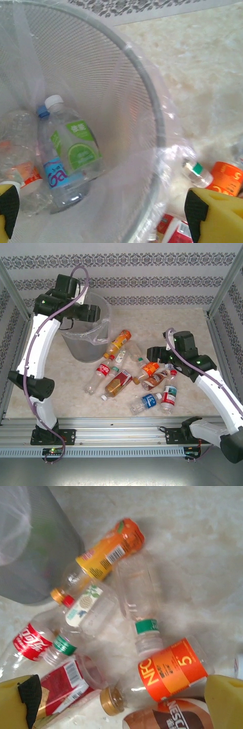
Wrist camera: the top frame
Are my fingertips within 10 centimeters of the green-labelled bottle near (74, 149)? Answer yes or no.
no

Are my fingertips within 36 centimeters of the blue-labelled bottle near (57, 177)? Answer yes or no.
yes

